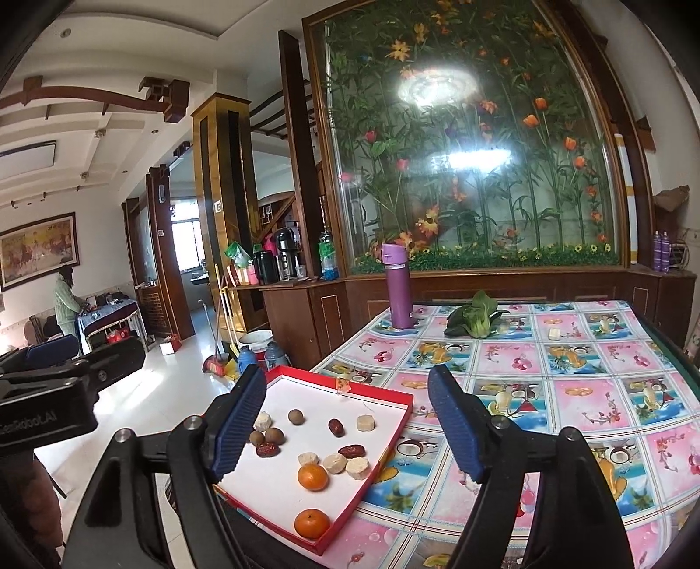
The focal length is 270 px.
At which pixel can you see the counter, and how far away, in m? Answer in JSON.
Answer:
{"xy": [568, 363], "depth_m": 0.363}

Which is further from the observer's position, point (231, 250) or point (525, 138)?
point (231, 250)

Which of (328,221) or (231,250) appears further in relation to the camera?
(231,250)

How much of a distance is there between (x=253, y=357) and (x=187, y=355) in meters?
1.520

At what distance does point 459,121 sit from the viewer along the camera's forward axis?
1.193 metres

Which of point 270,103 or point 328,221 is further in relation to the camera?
point 270,103

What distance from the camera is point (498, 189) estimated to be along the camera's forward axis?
1229mm

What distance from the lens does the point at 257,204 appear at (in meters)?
2.286

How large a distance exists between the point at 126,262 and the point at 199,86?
3481mm

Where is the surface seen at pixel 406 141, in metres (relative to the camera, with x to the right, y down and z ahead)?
(0.348, -0.908, 1.371)

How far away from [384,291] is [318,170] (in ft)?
3.342

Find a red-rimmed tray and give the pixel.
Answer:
(396, 426)

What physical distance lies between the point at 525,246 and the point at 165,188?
4138mm

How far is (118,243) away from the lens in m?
3.497

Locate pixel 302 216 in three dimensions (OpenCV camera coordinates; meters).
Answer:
(-0.299, -0.527, 1.731)

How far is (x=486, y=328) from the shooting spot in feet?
1.765

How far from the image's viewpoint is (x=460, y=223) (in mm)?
1381

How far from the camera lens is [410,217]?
4.908ft

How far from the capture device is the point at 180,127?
7.334 ft
